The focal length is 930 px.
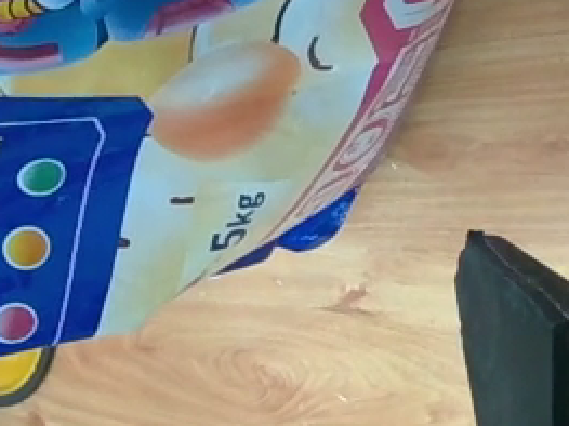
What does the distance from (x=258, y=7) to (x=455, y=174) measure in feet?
0.48

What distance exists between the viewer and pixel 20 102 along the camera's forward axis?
191 millimetres

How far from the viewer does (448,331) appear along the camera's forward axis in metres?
0.35

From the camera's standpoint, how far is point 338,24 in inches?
8.52

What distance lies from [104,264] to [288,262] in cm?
16.4

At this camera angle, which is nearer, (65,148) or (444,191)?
(65,148)

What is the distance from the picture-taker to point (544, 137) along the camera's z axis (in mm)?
305

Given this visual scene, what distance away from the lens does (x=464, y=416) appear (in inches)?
14.06

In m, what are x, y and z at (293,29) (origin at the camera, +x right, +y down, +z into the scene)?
(0.002, -0.042, 0.210)

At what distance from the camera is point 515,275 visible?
0.12m

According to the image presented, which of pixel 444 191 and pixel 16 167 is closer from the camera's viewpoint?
pixel 16 167

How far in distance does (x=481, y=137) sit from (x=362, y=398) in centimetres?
12.7

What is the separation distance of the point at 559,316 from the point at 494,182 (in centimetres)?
22.4

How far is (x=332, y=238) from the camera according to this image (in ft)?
1.23

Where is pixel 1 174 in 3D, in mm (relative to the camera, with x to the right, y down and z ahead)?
(-65, -9, 209)

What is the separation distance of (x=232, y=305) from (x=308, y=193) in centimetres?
16.6

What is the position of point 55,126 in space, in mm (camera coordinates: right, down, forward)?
(-51, -19, 202)

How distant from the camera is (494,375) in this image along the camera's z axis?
125mm

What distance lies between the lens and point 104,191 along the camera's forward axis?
223 millimetres

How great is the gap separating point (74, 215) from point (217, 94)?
0.151 ft
